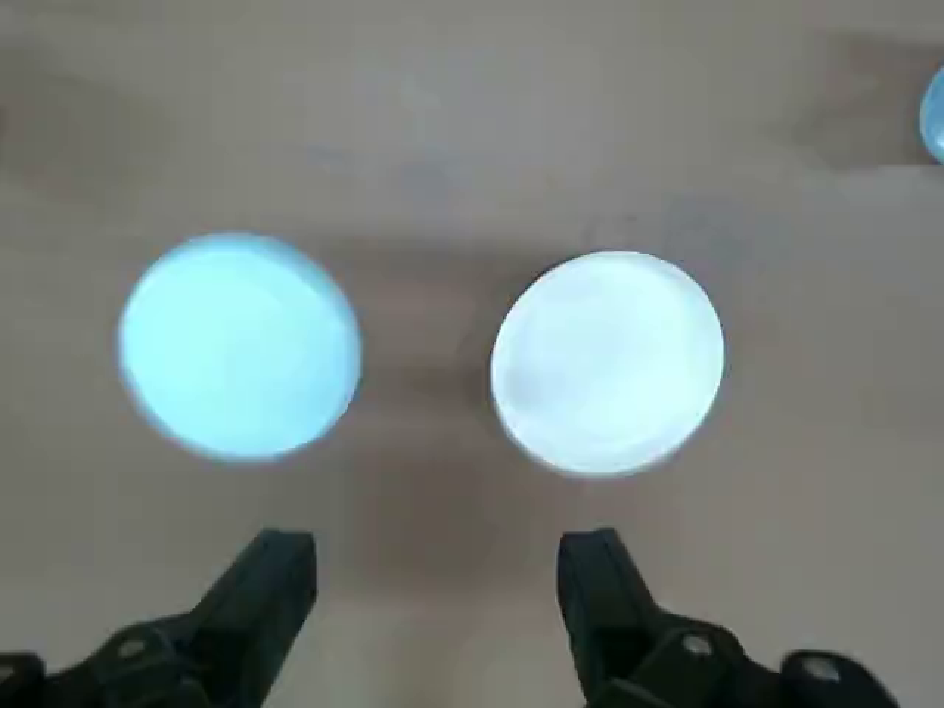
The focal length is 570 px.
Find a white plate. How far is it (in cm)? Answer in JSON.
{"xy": [605, 363], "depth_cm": 46.2}
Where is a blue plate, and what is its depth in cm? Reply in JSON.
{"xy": [241, 344], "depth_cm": 41.4}
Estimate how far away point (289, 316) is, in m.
0.414
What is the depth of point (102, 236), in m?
0.416
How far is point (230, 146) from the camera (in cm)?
40.1
